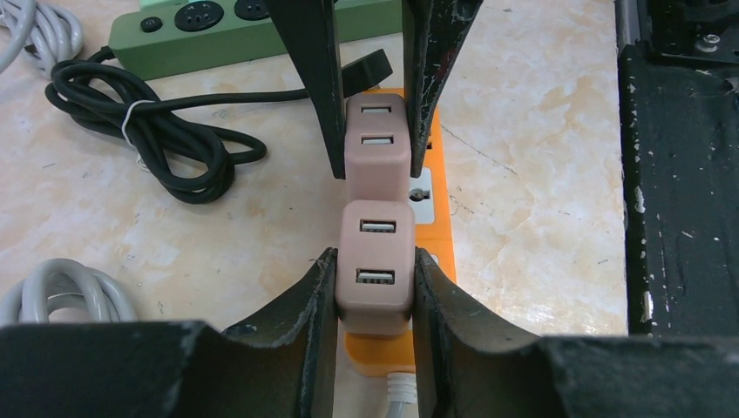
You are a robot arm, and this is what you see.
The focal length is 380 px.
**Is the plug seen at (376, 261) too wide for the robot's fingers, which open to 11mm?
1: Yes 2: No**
1: Yes

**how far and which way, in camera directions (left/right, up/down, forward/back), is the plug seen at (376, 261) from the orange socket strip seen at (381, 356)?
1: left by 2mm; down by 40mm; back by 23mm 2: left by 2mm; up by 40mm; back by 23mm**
2: left by 2mm; up by 40mm; back by 23mm

